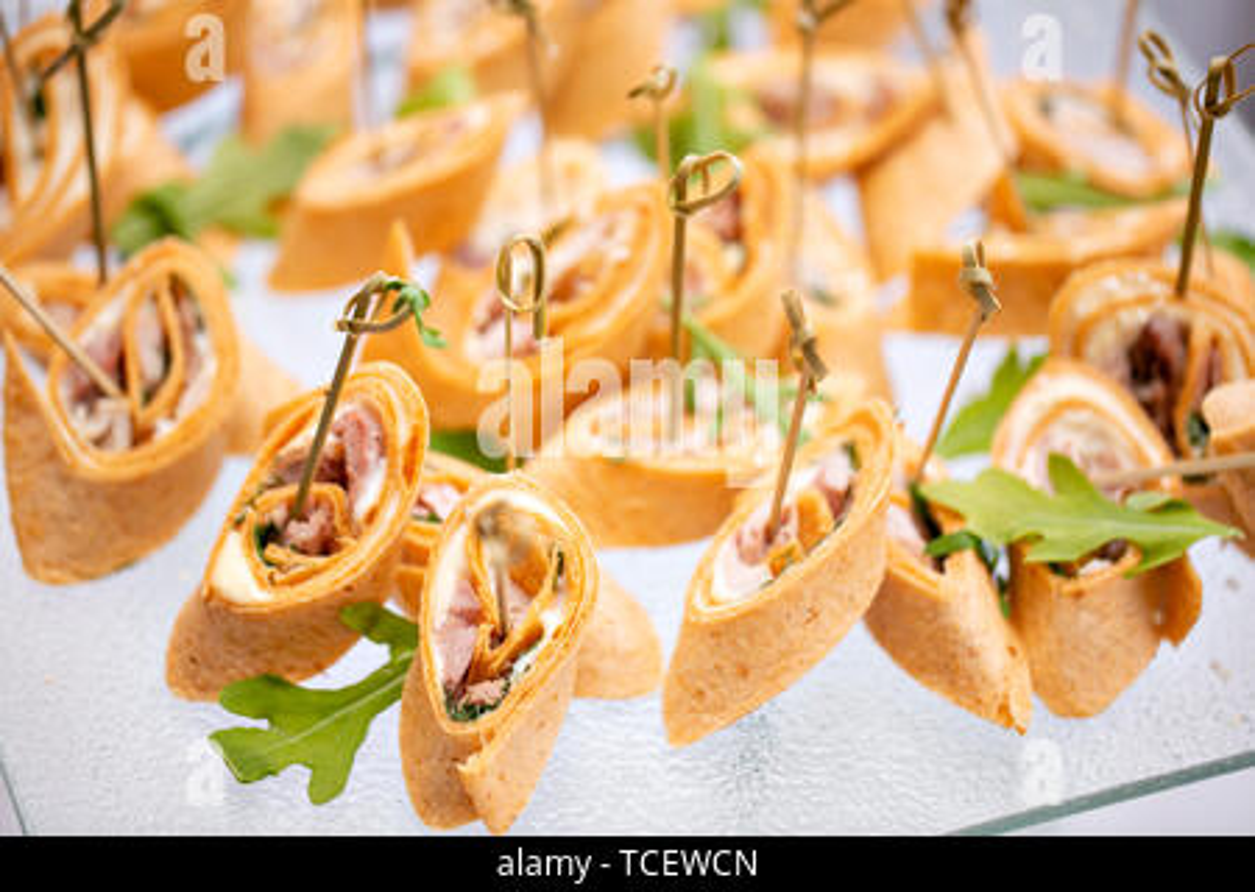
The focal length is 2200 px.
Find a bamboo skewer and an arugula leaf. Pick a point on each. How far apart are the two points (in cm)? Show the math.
Bamboo skewer: pixel (799, 405), depth ≈ 38.5 cm
Arugula leaf: pixel (1072, 517), depth ≈ 41.7 cm
Offset in the image plane ≈ 5.8 cm
Depth offset = 41.7 - 38.5 = 3.2 cm
Straight-line distance = √(offset in the image plane² + depth offset²) = √(5.8² + 3.2²) = 6.6 cm
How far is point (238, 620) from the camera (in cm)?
40.3
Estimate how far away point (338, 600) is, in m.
0.402
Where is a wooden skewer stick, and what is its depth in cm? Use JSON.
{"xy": [974, 327], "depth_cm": 39.0}
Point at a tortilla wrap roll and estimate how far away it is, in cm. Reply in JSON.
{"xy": [495, 653], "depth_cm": 38.6}
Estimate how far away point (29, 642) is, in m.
0.434
